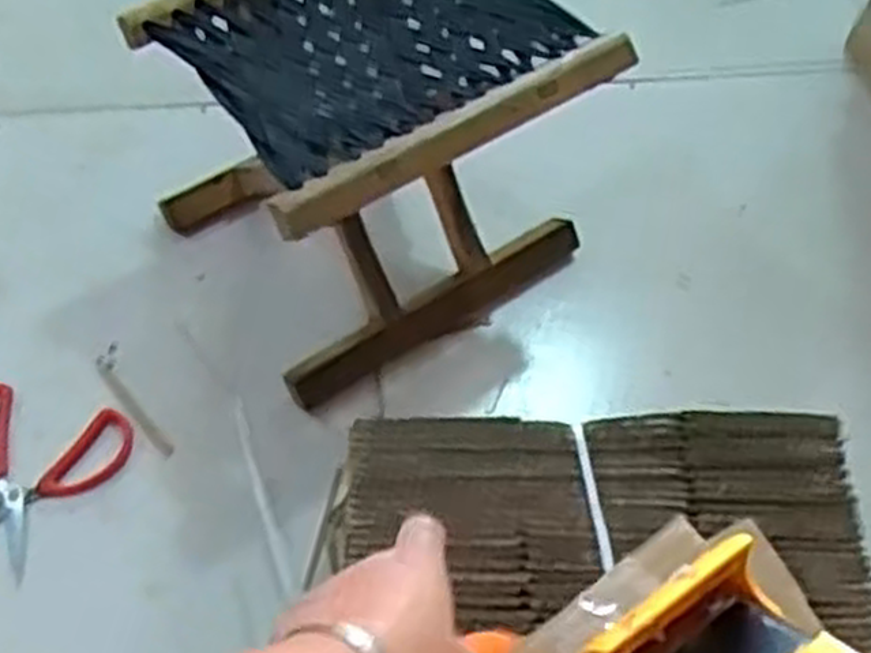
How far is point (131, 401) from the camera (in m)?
0.922
